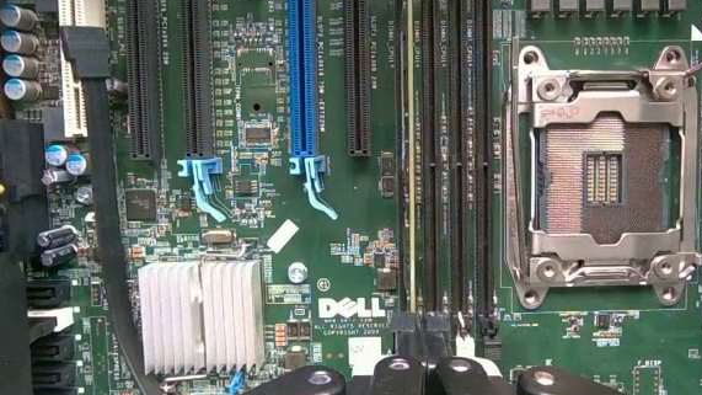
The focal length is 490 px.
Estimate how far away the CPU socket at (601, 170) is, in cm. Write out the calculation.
Actual size ≈ 8.3 cm
Endpoints: (600, 71), (604, 284)
Size in the image = √((604 - 600)² + (284 - 71)²) = 213 px
Depth = focal length × actual size / size in the image = 490 × 8.3 / 213 = 19.1 cm
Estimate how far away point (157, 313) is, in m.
0.184
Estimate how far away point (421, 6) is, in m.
0.187
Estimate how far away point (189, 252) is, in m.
0.193
